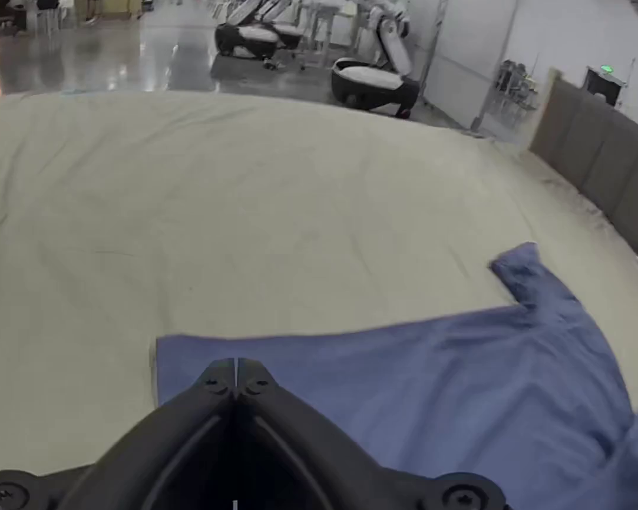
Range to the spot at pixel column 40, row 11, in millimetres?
3108 mm
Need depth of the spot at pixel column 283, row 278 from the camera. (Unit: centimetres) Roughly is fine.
37 cm
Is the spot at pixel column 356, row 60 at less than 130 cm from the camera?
no
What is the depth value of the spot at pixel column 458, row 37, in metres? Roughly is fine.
2.66 m
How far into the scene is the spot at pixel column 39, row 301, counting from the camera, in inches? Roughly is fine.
10 in
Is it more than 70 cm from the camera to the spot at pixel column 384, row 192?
no
